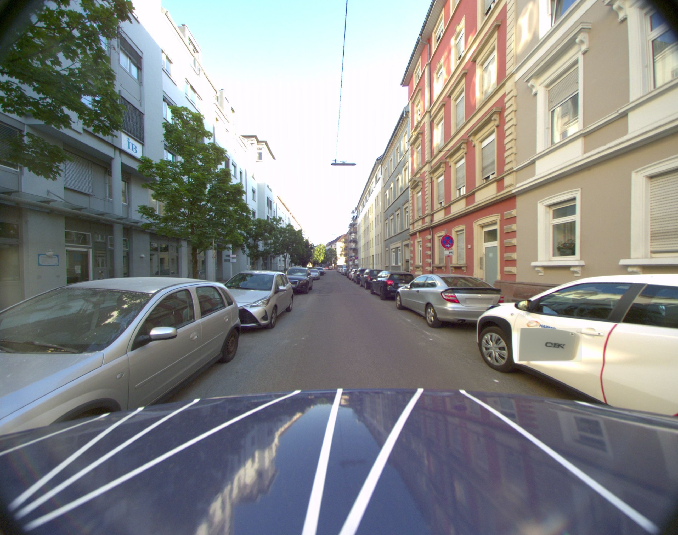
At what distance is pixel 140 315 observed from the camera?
2.49m

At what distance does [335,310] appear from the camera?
9257 millimetres

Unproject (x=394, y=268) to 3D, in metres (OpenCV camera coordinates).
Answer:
(5.93, -0.14, 26.09)

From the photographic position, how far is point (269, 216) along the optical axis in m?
35.2

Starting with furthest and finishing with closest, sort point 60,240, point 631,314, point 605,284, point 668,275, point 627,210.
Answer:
point 60,240
point 605,284
point 627,210
point 668,275
point 631,314

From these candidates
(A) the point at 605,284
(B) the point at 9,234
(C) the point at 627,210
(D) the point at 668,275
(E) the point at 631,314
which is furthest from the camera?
(B) the point at 9,234

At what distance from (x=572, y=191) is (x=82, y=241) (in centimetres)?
1954

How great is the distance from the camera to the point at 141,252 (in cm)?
1239

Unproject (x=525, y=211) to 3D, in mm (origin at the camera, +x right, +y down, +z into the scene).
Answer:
(6490, -2055, 8359)

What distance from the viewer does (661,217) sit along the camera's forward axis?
503 centimetres

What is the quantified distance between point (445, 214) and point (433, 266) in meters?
3.51

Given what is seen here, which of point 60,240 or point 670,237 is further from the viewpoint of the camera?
point 60,240

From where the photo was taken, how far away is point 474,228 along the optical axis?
11.3 meters

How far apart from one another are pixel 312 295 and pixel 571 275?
11769 millimetres

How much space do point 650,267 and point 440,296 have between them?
13.7 ft

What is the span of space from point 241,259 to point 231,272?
436 cm

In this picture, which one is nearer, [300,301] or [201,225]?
[201,225]

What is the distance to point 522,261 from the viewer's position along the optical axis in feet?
27.9

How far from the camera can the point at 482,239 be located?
36.1 feet

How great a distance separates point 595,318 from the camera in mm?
2279

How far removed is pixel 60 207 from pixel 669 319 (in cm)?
1491

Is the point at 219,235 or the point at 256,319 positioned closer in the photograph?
the point at 256,319

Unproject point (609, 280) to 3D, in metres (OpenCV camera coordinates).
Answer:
(6.61, 0.26, 5.85)
